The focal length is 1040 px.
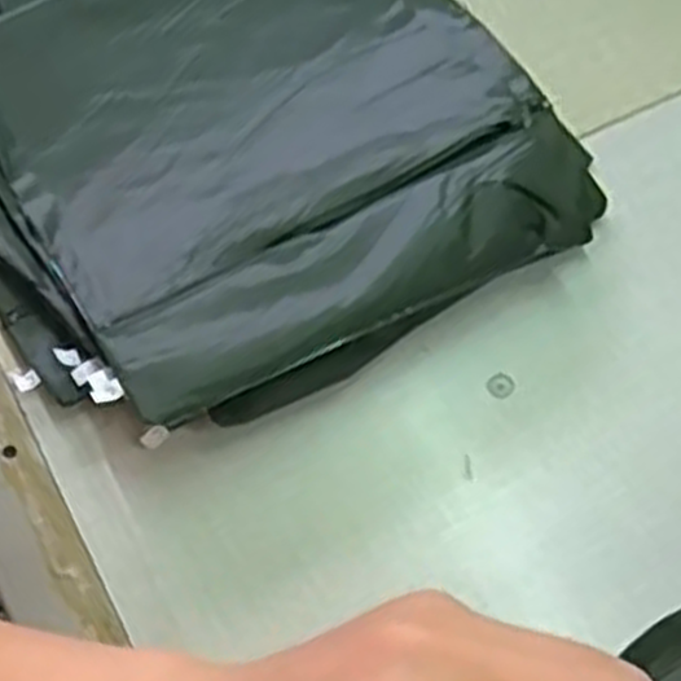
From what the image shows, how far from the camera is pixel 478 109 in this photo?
0.61m

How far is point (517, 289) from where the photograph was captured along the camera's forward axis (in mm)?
601

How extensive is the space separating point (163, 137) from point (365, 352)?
0.606 feet

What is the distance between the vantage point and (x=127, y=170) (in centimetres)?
61.4

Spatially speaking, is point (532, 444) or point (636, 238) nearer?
point (532, 444)

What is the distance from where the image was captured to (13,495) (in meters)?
0.52

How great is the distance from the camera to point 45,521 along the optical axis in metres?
0.52

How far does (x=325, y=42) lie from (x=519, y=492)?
0.30 m

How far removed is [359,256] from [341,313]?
39 millimetres

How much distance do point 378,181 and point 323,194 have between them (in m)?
0.03

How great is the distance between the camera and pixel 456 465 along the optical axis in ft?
1.81

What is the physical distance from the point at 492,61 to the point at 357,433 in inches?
9.38

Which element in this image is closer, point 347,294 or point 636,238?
point 347,294

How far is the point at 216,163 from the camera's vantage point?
0.61 metres

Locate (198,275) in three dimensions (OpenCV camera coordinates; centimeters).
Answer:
(-7.6, -3.4, 55.5)

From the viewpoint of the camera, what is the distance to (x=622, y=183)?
0.65m

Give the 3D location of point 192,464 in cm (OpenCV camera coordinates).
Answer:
(-7.8, 6.5, 53.8)

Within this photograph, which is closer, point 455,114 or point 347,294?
point 347,294

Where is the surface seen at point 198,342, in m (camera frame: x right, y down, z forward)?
(-0.072, 0.001, 0.526)

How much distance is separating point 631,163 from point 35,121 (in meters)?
0.35

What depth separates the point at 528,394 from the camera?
22.54 inches
